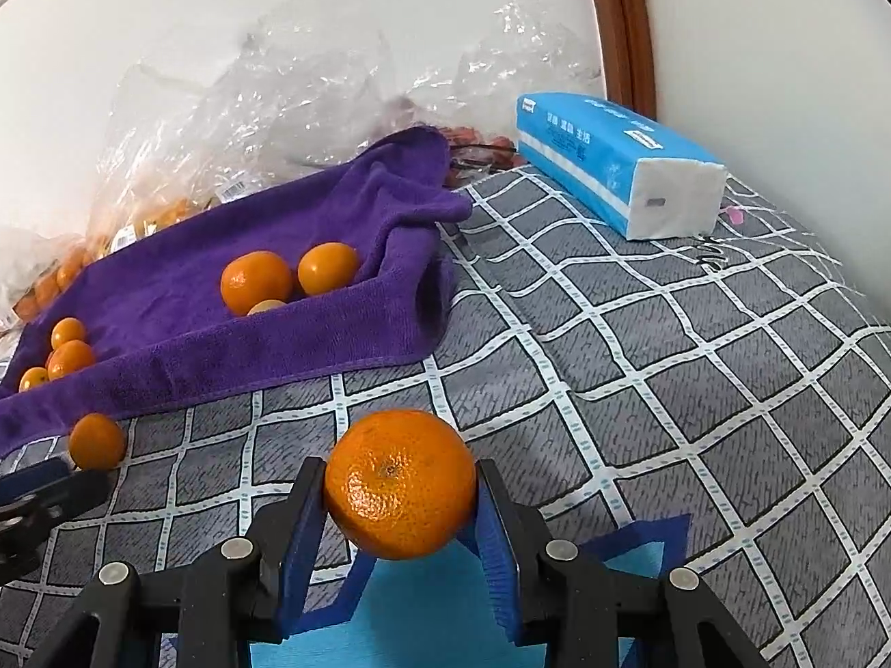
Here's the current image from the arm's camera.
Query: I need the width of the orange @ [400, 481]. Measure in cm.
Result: 4 cm
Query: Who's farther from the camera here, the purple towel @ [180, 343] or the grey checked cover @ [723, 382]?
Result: the purple towel
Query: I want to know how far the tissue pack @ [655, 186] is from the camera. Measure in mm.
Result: 189 mm
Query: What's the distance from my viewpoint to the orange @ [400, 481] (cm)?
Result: 10 cm
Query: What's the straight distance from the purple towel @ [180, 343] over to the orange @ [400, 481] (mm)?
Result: 143 mm
